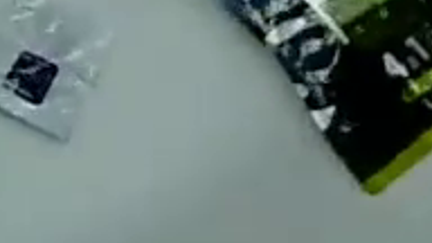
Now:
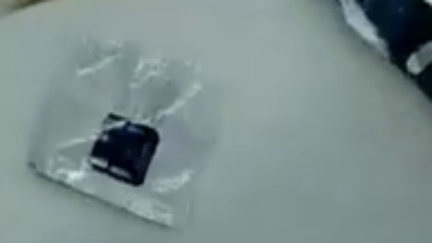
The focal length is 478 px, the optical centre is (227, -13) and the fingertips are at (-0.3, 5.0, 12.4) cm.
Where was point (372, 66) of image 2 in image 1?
[243, 40]
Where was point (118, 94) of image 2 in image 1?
[34, 38]
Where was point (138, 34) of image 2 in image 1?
out of view
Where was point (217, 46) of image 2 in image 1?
[117, 14]
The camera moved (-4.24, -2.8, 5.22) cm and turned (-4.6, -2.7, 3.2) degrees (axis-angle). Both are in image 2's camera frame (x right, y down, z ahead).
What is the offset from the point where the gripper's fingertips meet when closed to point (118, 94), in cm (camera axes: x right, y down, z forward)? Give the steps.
In image 1: (34, 38)
Lens distortion: significant, but it mostly cancels in the depth
Without the rotation = (34, 38) rotated by (4.6, 2.7, -3.2) degrees = (63, 9)
Shift in y = 9 − 94 = -85 px
Pixels from centre = 9 − (-13) = 22 px
Depth = (focal length × move down − pixels from centre × move ahead) ÷ shift = (478 × (-2.8) − 22 × 5.22) ÷ (-85) = (-1338.4 − 114.84) ÷ (-85) = -1453.24 ÷ (-85) = 17.1 cm
Right of the camera ≈ -4.1 cm
Down from the camera ≈ 4.0 cm
Offset = (right, down, depth) − fingertips = (-4.1, 4.0, 17.1) − (-0.3, 5.0, 12.4) = (-3.8, -1.0, 4.7) cm
Between the fingers? no
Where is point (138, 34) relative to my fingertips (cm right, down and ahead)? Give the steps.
In image 1: out of view, so can't triangulate
Depth ≈ 19.2 cm
Right of the camera = (x − centre x) × depth ÷ focal length = (138 − 227) × 19.2 ÷ 478 = -3.6 cm
Down from the camera = (y − centre y) × depth ÷ focal length = (34 − (-13)) × 19.2 ÷ 478 = 1.9 cm
Offset = (right, down, depth) − fingertips = (-3.6, 1.9, 19.2) − (-0.3, 5.0, 12.4) = (-3.3, -3.1, 6.8) cm
Between the fingers? no
